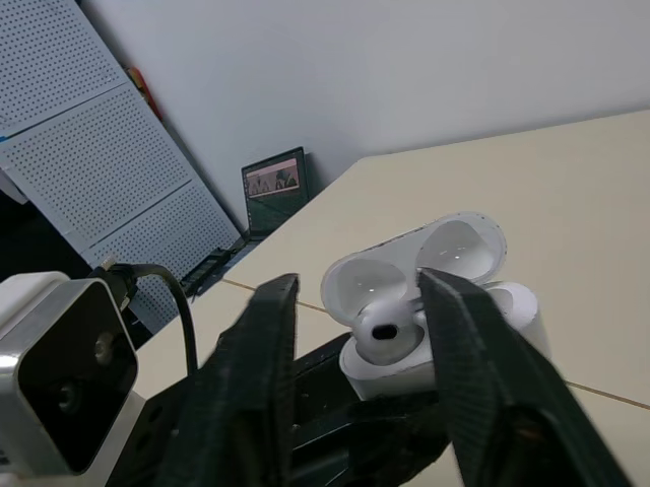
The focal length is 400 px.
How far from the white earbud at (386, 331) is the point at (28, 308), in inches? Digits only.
3.9

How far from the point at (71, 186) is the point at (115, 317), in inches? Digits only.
43.8

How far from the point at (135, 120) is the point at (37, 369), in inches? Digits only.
47.4

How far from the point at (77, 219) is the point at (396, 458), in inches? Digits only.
46.5

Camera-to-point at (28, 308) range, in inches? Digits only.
4.2

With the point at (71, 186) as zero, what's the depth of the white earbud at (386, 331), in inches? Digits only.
-36.8

